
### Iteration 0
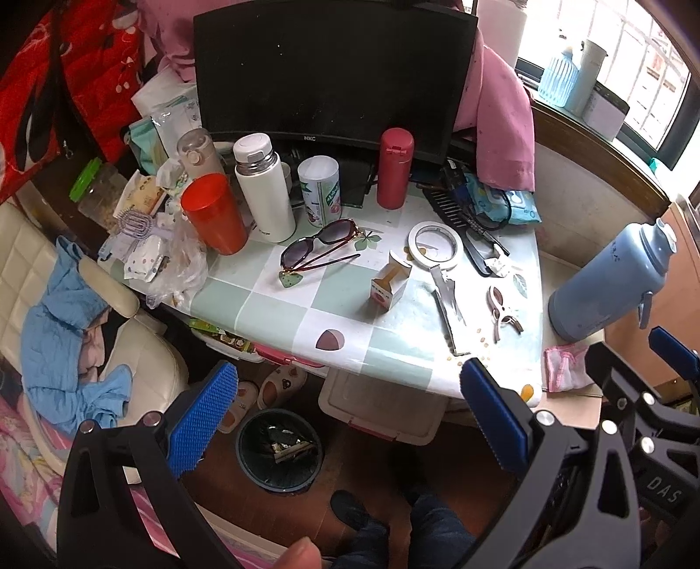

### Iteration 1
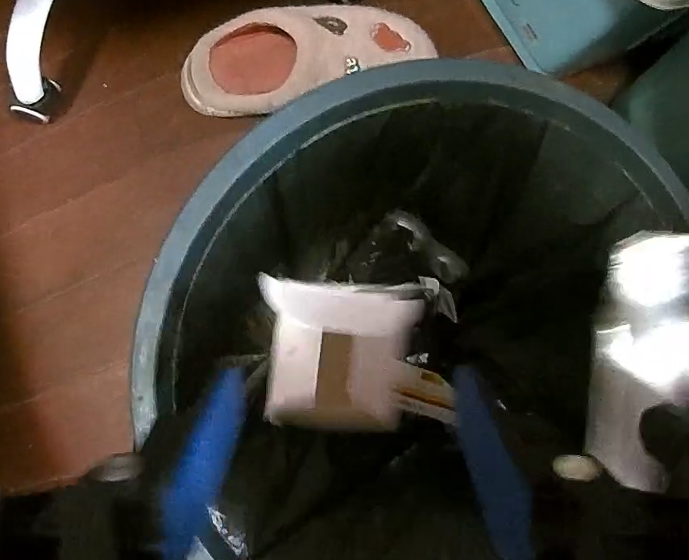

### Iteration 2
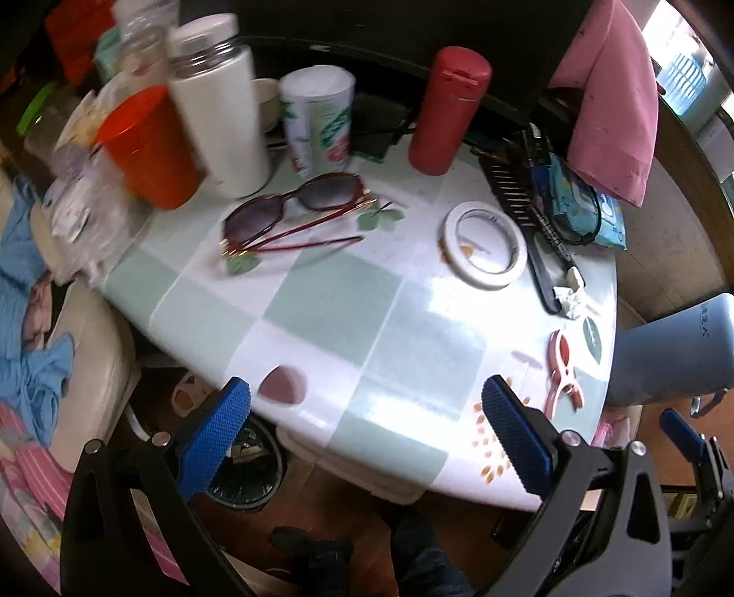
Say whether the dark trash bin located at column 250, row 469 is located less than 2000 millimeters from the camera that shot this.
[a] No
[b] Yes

[b]

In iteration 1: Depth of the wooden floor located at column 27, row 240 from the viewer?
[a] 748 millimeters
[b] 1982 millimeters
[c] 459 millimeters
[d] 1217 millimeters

[c]

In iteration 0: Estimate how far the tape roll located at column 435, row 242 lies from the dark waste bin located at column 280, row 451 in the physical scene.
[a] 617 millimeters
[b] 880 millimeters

[b]

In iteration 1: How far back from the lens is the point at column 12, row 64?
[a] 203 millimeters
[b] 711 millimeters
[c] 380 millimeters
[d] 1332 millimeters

[c]

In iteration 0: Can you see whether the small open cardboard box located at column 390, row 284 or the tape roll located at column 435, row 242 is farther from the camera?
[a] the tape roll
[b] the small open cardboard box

[a]

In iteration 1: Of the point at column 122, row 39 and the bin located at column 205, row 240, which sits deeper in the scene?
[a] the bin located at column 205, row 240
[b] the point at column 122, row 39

[b]

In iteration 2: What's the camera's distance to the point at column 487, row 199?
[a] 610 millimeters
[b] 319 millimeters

[b]

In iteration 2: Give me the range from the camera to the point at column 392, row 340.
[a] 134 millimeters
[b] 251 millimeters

[b]

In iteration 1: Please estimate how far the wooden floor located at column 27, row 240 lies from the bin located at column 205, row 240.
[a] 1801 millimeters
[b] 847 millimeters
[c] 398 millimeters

[c]

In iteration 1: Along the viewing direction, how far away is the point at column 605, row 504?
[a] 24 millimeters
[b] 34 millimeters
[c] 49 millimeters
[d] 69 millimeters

[d]

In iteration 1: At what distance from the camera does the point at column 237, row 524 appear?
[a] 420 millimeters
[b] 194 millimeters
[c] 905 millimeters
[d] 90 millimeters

[b]

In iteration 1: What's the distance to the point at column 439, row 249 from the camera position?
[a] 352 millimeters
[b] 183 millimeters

[a]

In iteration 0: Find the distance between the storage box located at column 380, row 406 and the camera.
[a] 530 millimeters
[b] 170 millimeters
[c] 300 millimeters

[a]

